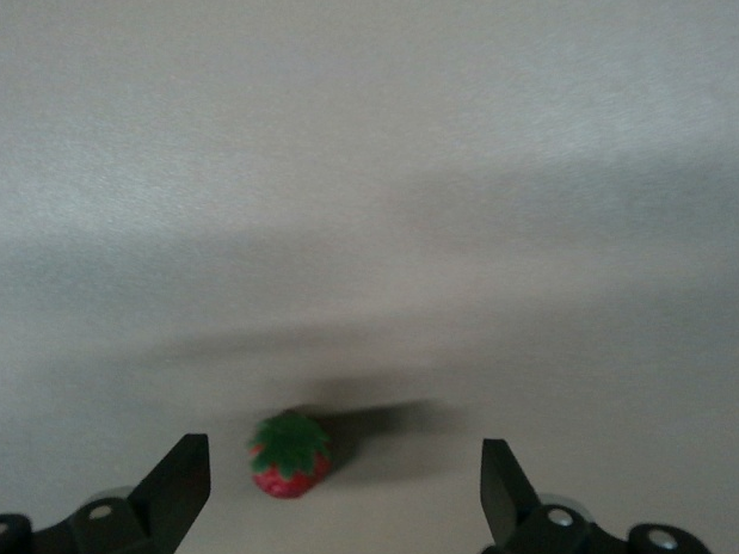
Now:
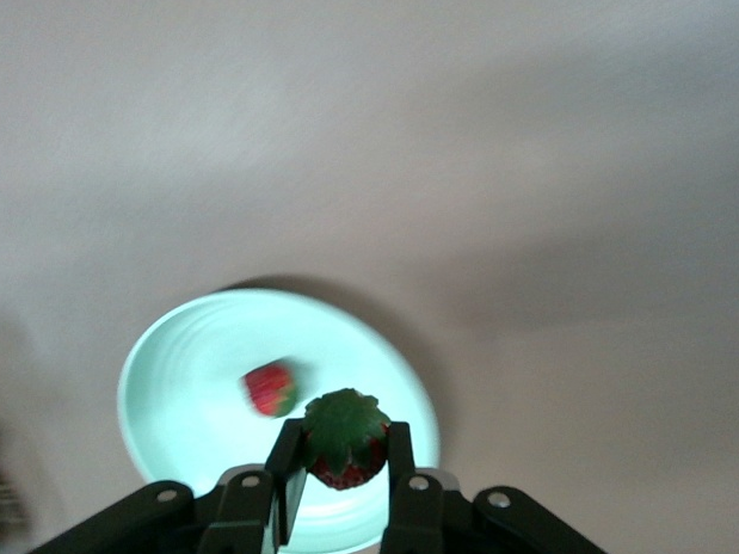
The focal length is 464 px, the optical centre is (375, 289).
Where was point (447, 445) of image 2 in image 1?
out of view
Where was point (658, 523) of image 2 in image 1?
out of view
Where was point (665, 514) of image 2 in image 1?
out of view
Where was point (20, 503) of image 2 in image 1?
out of view
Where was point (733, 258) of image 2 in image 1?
[63, 368]
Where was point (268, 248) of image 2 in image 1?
out of view
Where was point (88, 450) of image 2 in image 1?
out of view
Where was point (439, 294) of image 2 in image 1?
out of view
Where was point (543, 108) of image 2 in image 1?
out of view
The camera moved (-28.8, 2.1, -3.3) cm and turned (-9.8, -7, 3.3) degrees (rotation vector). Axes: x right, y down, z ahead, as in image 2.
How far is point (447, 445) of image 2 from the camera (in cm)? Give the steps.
In image 1: out of view, so can't triangulate
Estimated depth ≈ 30.3 cm
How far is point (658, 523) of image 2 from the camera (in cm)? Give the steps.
In image 1: out of view, so can't triangulate
Estimated depth ≈ 30.3 cm
